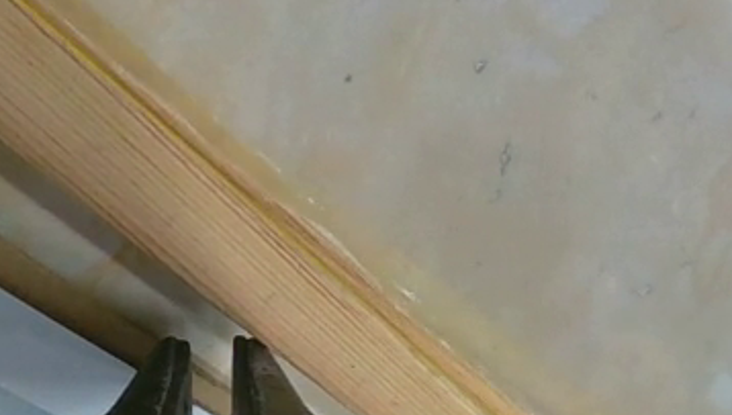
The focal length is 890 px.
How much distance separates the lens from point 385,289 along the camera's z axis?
0.553 ft

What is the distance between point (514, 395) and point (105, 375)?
0.093 metres

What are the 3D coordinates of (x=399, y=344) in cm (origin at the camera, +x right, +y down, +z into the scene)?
(0.6, 2.6, 17.3)

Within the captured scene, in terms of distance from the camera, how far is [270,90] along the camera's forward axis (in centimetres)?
14.1

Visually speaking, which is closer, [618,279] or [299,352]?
[299,352]

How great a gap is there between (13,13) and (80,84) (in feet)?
0.046

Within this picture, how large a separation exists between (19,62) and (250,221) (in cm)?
4.6

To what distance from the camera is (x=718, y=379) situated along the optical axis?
0.747 feet

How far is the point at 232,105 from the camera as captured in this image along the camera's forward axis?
0.139 metres

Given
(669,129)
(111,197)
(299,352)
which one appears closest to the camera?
(111,197)

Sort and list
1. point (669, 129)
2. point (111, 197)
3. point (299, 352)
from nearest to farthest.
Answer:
point (111, 197)
point (299, 352)
point (669, 129)

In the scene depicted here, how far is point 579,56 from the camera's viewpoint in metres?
0.166

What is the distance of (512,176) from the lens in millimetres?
171

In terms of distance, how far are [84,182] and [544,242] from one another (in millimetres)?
94

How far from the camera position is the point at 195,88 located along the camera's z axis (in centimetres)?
13.5

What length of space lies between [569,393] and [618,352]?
0.014m

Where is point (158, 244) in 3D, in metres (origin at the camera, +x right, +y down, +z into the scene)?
(-0.034, 0.006, 0.140)

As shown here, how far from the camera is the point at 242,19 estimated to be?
5.26 inches

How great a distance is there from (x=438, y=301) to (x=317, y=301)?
0.093 feet

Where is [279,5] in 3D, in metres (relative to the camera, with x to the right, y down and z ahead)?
(-0.014, -0.031, 0.136)

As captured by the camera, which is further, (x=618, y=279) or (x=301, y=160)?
(x=618, y=279)

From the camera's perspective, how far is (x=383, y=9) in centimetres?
14.4
